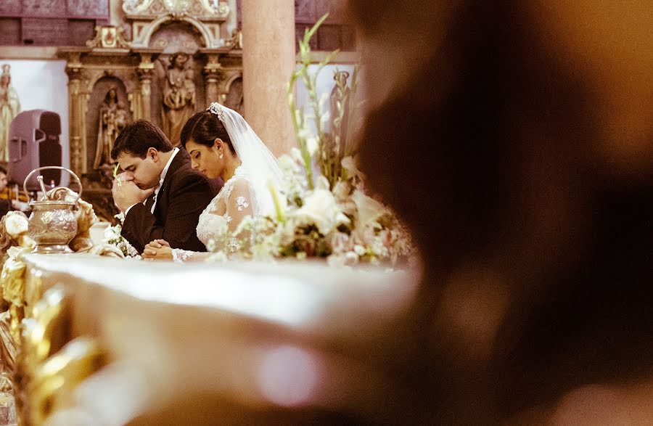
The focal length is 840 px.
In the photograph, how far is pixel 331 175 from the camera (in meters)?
1.99

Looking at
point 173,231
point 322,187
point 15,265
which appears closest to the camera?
point 322,187

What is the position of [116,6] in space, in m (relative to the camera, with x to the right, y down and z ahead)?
(-3.67, -3.60, 14.67)

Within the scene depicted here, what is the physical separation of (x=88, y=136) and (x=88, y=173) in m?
0.69

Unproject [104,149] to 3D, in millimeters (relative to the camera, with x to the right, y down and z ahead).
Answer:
(-3681, -1048, 13961)

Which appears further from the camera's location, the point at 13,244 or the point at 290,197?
the point at 13,244

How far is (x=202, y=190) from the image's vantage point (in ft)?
14.3

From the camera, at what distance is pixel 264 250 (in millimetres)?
1825

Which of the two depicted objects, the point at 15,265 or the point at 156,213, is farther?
the point at 156,213

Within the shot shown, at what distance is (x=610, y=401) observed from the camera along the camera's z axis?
740 mm

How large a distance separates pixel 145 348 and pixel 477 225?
54 centimetres

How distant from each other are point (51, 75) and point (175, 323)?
14.1 m

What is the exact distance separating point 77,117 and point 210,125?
34.7 feet

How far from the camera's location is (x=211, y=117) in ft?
13.8

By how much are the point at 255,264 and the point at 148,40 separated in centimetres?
1387

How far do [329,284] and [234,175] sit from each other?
3.29 metres

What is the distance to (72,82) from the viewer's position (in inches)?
554

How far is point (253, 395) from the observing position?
86 centimetres

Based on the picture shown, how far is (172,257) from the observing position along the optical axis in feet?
12.8

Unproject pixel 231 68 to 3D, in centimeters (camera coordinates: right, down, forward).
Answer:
(-167, -253, 1470)

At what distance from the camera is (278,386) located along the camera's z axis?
2.76 feet

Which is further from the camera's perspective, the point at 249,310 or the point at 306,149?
the point at 306,149

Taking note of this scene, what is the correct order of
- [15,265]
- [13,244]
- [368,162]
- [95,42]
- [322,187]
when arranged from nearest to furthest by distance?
[368,162], [322,187], [15,265], [13,244], [95,42]
